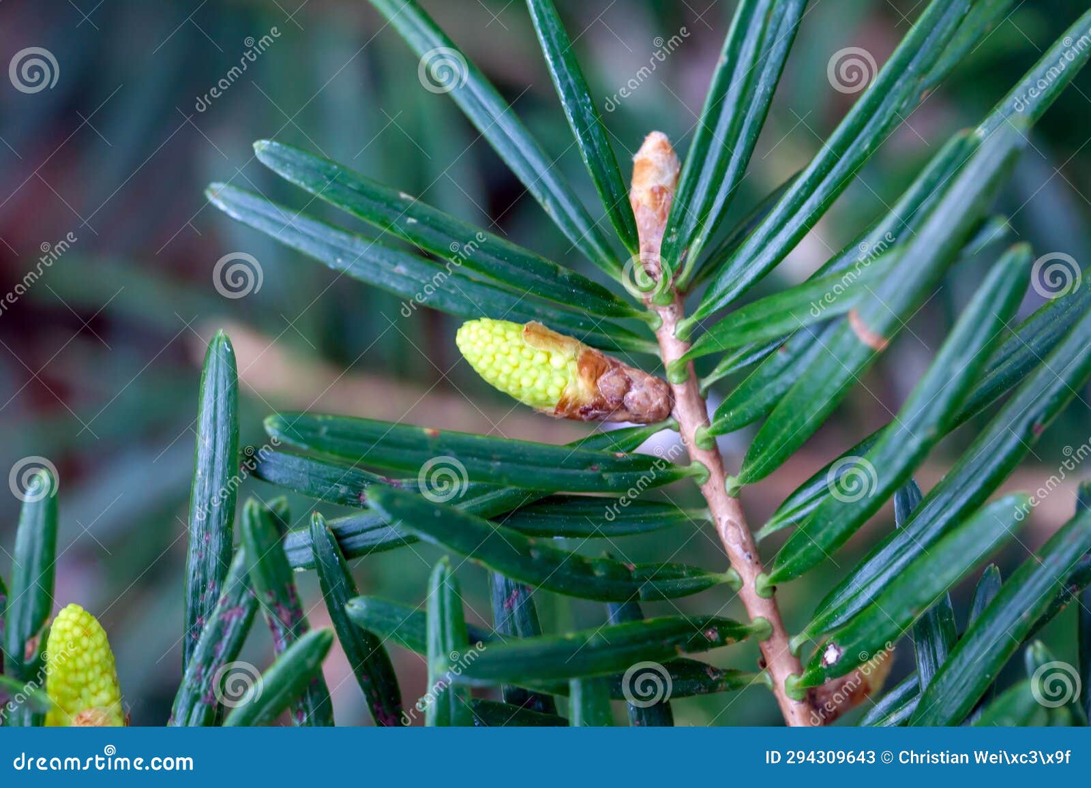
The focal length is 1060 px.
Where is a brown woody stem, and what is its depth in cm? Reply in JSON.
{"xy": [695, 416], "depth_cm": 6.2}
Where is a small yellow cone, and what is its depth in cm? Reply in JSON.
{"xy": [562, 374], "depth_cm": 6.0}
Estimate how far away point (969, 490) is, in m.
0.06
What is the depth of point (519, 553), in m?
0.05
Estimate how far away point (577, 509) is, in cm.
6.1
